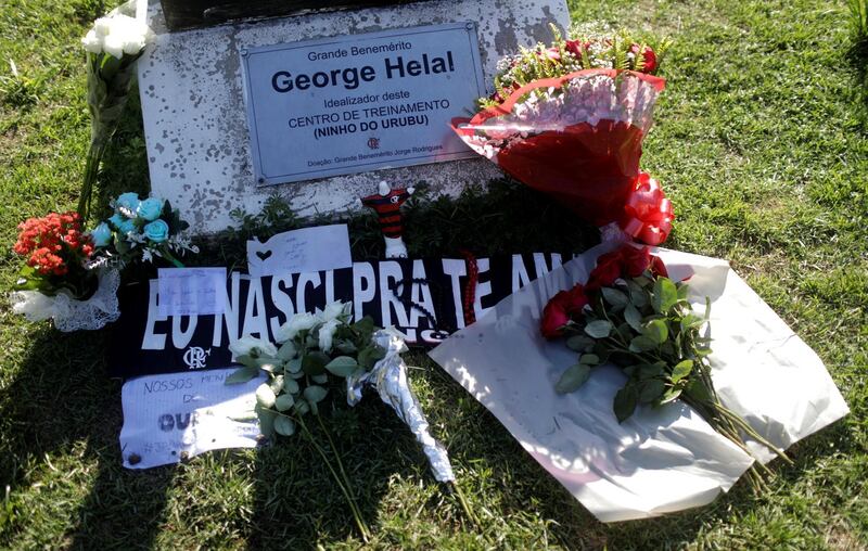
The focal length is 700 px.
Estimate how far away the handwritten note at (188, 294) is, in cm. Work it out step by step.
Edge pixels: (158, 291), (226, 291)
Real span ≈ 28.6 cm
Apparent span = 226 - 158 = 68 px
Distance from the camera = focal length × real span / apparent span = 700 × 28.6 / 68 = 294.4 cm
